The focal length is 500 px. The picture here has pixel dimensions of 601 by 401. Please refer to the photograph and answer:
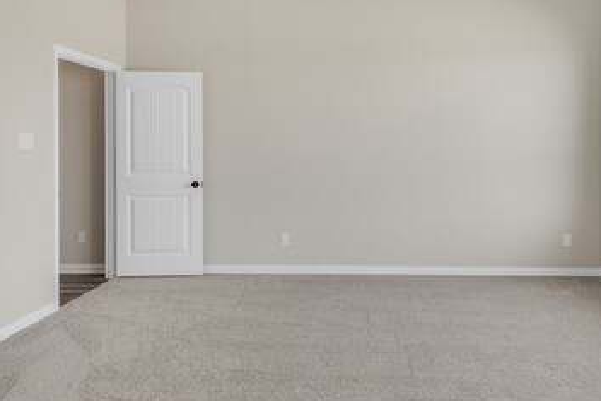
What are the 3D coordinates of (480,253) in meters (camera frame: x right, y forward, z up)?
(1.73, 4.70, -0.50)

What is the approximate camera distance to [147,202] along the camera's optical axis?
492cm

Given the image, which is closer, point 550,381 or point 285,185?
point 550,381

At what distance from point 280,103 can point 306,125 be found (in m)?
0.33

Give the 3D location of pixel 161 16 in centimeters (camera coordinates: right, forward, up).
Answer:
(-133, 489, 179)

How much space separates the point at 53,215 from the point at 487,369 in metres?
3.26

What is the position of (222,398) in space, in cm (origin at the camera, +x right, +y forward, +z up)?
(-36, 261, -96)

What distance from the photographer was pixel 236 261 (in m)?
4.99

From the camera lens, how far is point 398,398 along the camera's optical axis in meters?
2.51

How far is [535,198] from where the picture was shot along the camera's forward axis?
180 inches

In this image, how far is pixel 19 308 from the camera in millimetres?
3705

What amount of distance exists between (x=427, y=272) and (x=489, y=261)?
0.59 meters

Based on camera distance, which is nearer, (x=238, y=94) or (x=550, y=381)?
(x=550, y=381)

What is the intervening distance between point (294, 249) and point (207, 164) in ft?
3.85

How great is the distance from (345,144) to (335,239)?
3.04 feet

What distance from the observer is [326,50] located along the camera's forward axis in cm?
472

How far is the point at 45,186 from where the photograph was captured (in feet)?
12.9

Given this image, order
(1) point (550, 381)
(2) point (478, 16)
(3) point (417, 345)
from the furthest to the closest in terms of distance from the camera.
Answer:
(2) point (478, 16), (3) point (417, 345), (1) point (550, 381)

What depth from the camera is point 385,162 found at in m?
4.75

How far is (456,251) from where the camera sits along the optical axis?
15.5ft

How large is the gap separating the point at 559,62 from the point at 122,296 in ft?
14.4

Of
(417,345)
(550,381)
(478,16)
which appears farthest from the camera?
(478,16)

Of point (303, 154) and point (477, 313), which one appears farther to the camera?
point (303, 154)
